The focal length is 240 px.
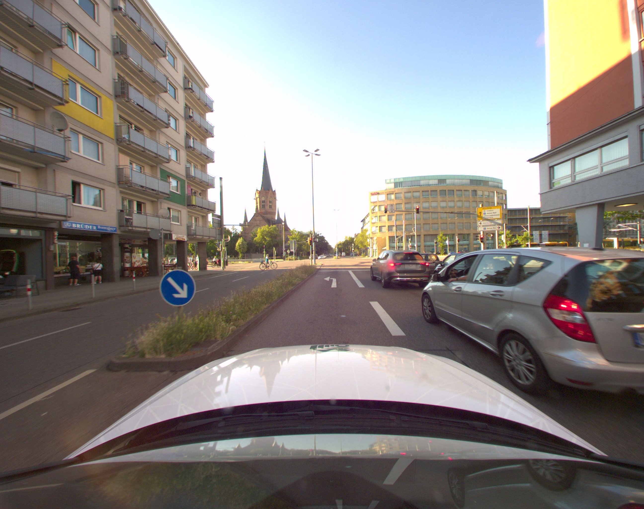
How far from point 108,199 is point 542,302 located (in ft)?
67.6

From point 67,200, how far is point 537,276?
708 inches

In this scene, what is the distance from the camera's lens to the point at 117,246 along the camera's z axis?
1573cm

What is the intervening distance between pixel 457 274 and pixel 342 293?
4.83 m

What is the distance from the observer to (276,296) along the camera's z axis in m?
7.73

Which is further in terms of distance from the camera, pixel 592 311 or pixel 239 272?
pixel 239 272

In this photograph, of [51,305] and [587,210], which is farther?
[587,210]

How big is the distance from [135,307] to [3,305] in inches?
195

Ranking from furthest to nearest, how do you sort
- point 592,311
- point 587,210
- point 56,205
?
point 587,210, point 56,205, point 592,311

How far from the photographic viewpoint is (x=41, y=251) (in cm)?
1189

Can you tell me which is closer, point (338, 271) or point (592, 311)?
point (592, 311)

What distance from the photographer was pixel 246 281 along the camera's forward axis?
14.8 meters

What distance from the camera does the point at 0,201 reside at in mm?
9571

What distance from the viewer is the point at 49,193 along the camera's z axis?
472 inches

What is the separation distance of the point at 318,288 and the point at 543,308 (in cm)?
832

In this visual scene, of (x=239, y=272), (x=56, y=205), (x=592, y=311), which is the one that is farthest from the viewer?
(x=239, y=272)

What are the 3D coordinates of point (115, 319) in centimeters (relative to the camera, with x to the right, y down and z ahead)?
(-558, 175, 637)

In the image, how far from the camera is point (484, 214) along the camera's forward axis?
24681 millimetres

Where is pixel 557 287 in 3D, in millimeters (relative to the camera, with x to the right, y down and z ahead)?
(2295, 337, 2394)

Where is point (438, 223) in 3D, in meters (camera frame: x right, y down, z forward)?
(35.88, -9.42, 77.30)

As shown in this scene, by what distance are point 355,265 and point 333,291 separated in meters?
17.4

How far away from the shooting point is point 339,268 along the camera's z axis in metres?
22.7

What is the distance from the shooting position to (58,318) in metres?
6.93
